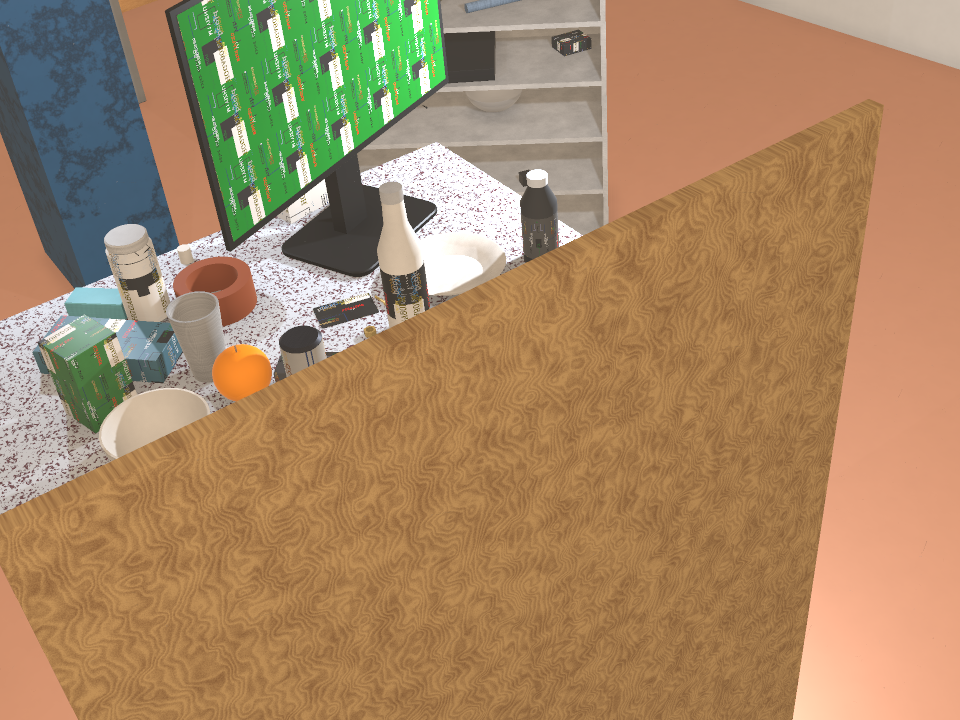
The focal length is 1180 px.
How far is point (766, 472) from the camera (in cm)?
146.4
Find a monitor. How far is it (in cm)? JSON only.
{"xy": [305, 110], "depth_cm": 165.3}
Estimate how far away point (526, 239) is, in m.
1.72
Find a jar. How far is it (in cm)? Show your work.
Position in the image: (137, 273)
Edges: (121, 225), (153, 321)
Span in the image = √((153 - 121)² + (321 - 225)²) = 101 px
Actual span ≈ 14.3 cm
Distance = focal length · actual span / span in the image = 1180 · 14.3 / 101 = 167.1 cm
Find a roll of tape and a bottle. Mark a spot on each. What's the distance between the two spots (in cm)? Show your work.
Roll of tape: pixel (219, 280), depth ≈ 175.3 cm
Bottle: pixel (400, 259), depth ≈ 153.9 cm
Gap across the image ≈ 28.4 cm
Depth gap = 175.3 - 153.9 = 21.4 cm
Straight-line distance = √(gap across the image² + depth gap²) = √(28.4² + 21.4²) = 35.6 cm
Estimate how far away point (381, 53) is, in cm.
176.9
